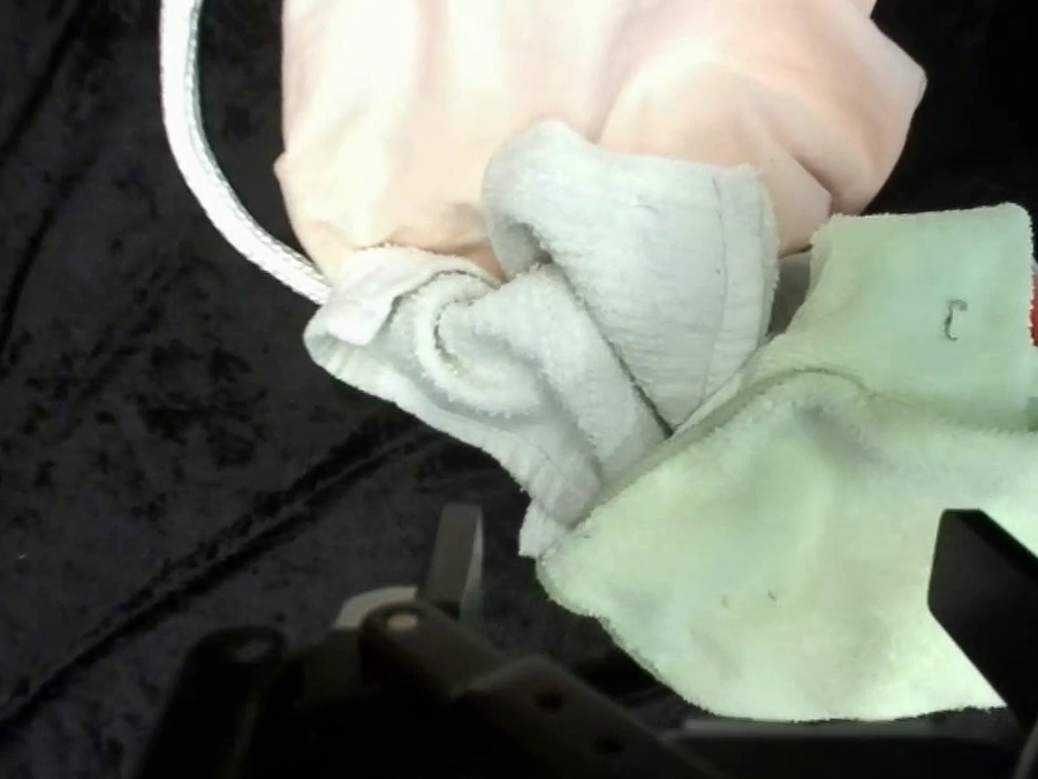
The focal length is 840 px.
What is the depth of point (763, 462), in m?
0.239
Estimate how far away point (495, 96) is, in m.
0.279
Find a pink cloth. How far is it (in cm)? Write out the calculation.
Location: (770, 84)
Edge pixels: (283, 137), (904, 137)
Size in the image = 904 - 283 = 621 px
True size ≈ 22.1 cm
Distance from the camera = focal length · true size / size in the image = 840 · 22.1 / 621 = 29.9 cm
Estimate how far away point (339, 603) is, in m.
0.387
